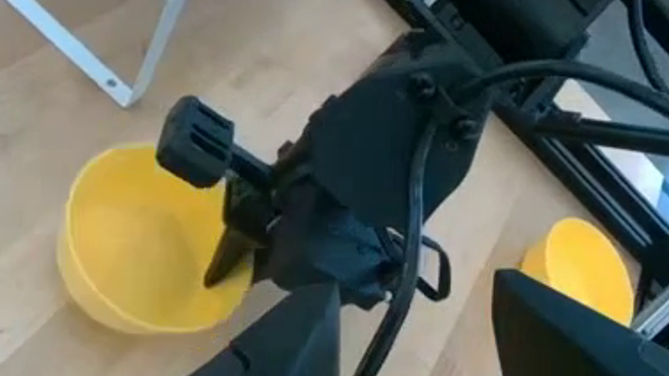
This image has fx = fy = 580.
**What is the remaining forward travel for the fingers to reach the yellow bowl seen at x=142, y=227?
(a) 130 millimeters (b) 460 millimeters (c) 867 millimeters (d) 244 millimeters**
d

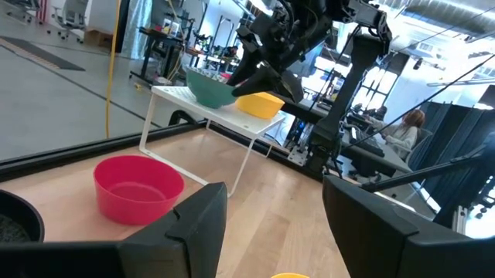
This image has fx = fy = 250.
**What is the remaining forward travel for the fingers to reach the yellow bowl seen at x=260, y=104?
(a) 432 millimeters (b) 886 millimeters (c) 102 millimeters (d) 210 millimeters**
a

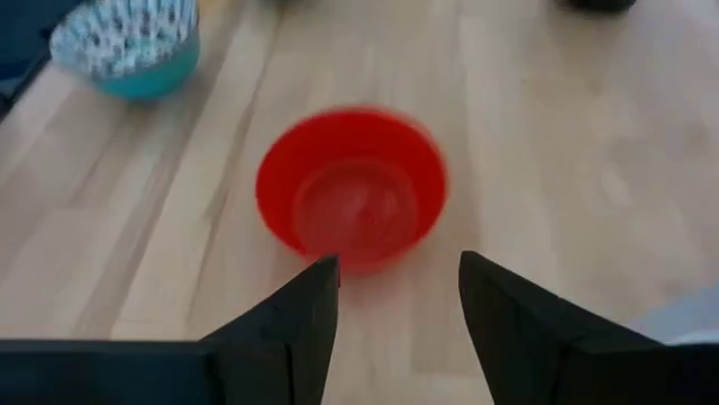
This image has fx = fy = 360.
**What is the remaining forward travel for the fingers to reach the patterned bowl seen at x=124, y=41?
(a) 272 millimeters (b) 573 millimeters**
a

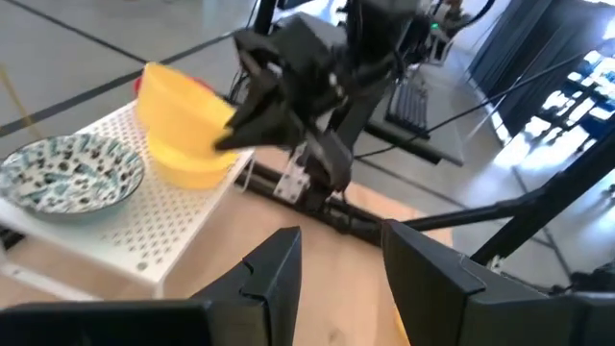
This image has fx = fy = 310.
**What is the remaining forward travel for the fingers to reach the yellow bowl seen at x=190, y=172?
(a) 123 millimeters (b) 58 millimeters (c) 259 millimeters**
c

